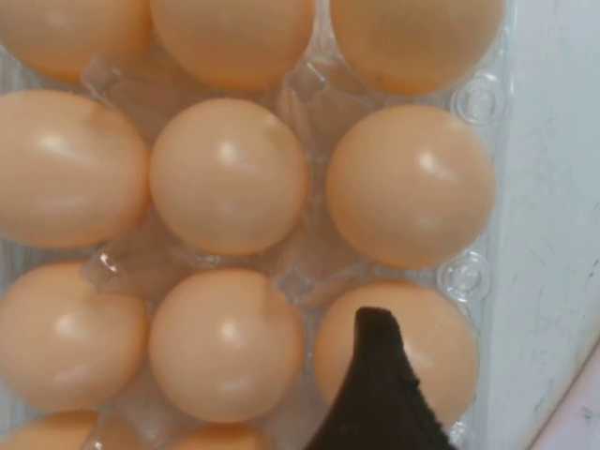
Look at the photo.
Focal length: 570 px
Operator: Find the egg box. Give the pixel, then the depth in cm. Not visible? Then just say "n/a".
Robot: (468,277), 19.5 cm
